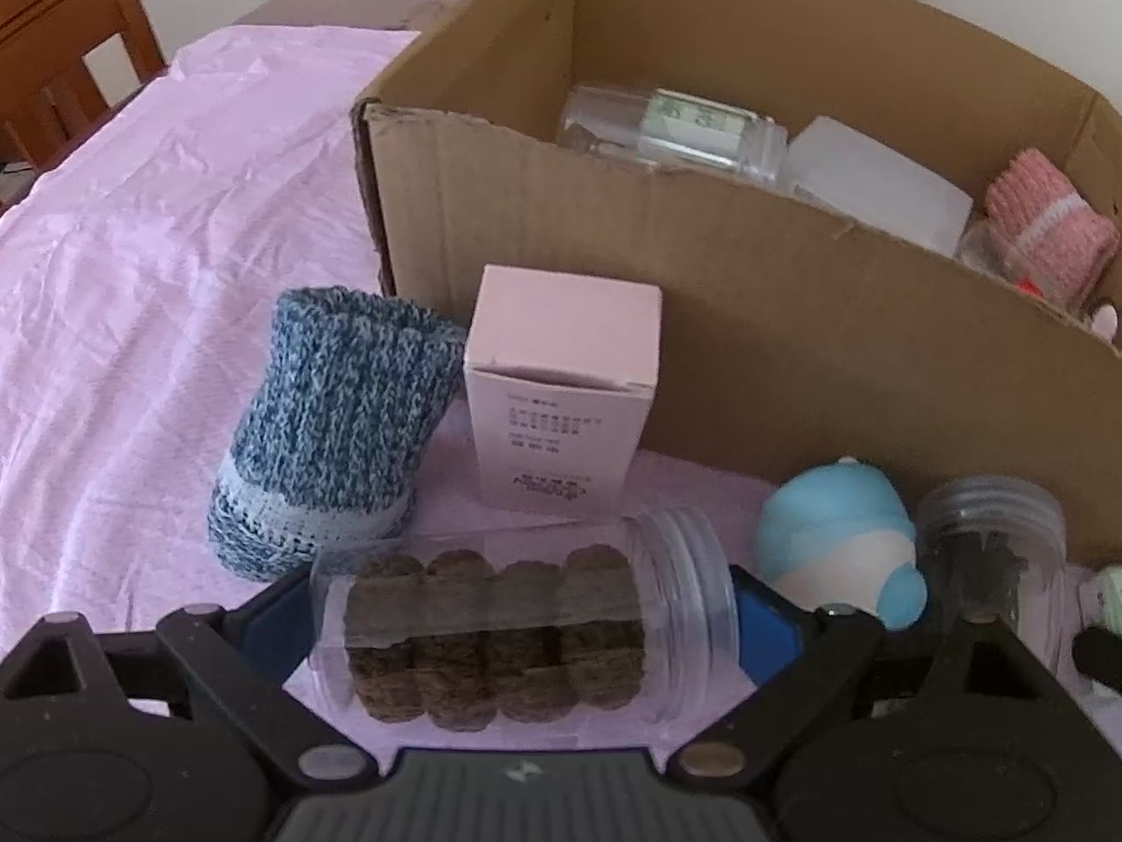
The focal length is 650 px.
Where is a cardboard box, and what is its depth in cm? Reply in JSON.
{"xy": [815, 335], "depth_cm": 13.1}
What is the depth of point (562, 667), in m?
0.11
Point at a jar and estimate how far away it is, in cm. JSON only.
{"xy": [584, 632], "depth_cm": 11.3}
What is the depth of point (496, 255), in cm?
14.8
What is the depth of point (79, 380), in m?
0.21
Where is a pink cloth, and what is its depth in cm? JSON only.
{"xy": [27, 460], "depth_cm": 19.3}
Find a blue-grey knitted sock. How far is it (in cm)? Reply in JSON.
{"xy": [320, 464], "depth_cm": 14.1}
